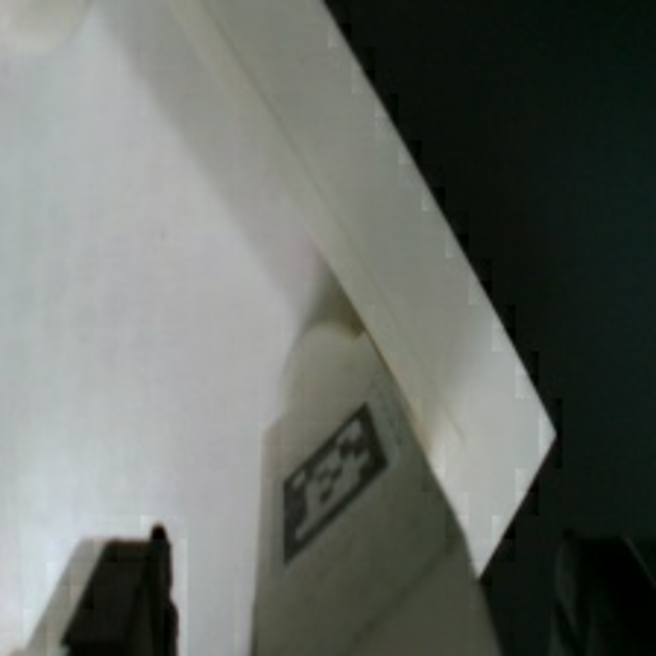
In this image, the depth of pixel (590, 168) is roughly 0.156 meters.
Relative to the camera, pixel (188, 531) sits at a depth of 0.151 meters.
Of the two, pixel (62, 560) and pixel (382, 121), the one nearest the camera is pixel (382, 121).
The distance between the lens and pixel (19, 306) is 0.138 meters.
